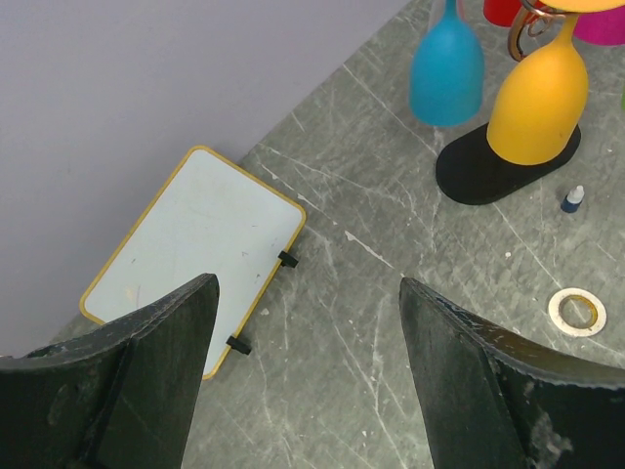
Farther one, the surface at column 472, row 436 or the surface at column 279, row 427?
=> The surface at column 279, row 427.
Farther one, the surface at column 424, row 255 or the surface at column 543, row 330?
=> The surface at column 424, row 255.
Farther one, the surface at column 283, row 128 or the surface at column 170, row 111?
=> The surface at column 283, row 128.
Where along the depth axis is the surface at column 269, row 345, counting from the camera?
=> 568 mm.
